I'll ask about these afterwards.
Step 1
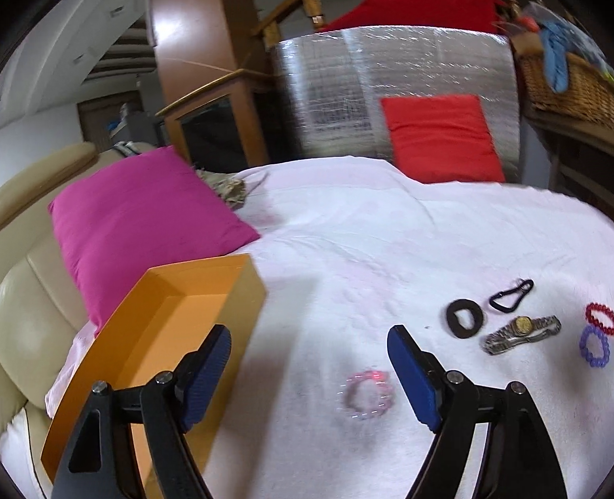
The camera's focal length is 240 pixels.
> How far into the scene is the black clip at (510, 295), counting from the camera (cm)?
The depth is 20.3 cm.
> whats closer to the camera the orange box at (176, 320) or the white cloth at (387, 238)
The closer one is the orange box.
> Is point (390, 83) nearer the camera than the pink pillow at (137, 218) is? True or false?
False.
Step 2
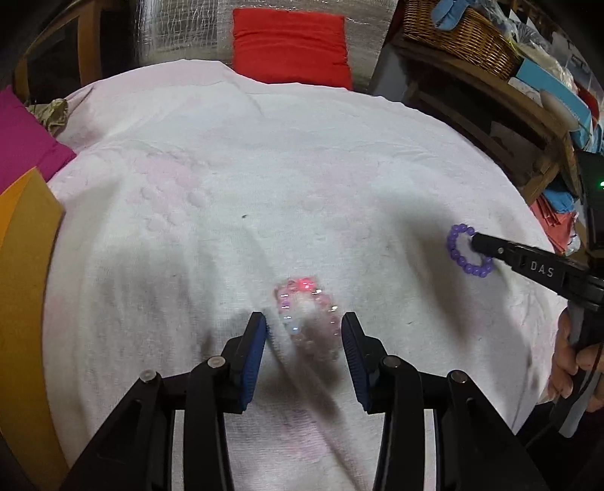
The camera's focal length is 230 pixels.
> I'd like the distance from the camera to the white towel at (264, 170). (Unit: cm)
20.5 cm from the camera.
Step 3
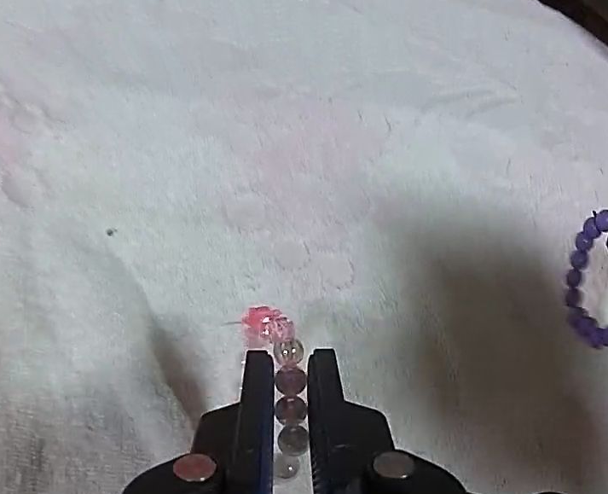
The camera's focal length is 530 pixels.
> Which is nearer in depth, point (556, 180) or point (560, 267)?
The closer one is point (560, 267).
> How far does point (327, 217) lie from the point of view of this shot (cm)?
23.4 cm, roughly.
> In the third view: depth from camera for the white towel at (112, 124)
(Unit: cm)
The white towel at (112, 124) sits about 23.6 cm away.
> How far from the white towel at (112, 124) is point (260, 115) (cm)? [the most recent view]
About 7.6 cm.
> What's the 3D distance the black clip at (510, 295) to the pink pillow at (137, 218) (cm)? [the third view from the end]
My estimate is 57.1 cm.
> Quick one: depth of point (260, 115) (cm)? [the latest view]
I'd say 26.4 cm.
